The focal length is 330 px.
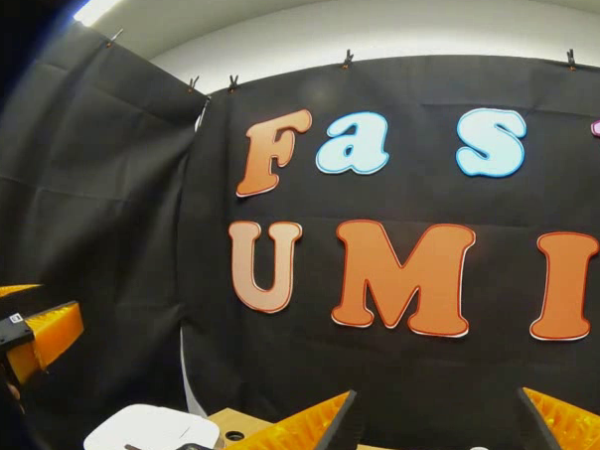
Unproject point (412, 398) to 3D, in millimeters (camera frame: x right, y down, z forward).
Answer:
(245, 501, 659)

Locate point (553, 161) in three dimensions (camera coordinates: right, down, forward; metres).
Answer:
(0.611, -0.207, 0.597)

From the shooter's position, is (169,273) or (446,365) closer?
(446,365)

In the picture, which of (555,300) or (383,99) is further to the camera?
(383,99)

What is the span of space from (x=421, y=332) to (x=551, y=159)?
61.0cm

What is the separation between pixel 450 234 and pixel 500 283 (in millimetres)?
180

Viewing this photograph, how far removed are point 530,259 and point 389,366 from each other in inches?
18.33

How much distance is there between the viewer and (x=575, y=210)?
0.547m

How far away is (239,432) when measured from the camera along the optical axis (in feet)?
2.410

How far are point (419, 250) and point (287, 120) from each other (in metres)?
0.617

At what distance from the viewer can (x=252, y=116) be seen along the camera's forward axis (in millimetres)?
1043

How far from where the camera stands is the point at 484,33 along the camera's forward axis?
0.840 metres

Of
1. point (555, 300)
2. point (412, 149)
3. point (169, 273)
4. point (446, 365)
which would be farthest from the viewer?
point (169, 273)

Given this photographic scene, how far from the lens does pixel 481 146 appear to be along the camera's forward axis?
2.286 feet

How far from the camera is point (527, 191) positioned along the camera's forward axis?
618 mm

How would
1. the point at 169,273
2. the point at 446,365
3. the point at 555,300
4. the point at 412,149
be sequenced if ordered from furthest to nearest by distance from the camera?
the point at 169,273 → the point at 412,149 → the point at 446,365 → the point at 555,300

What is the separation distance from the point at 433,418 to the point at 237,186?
3.080ft

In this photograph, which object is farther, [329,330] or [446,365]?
[329,330]

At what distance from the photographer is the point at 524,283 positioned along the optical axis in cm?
58.0

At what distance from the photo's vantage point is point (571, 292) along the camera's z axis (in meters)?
0.514

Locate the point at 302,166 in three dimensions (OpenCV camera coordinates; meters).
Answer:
(-0.001, -0.189, 0.917)

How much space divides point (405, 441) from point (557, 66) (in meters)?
1.371

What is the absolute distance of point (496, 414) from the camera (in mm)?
540
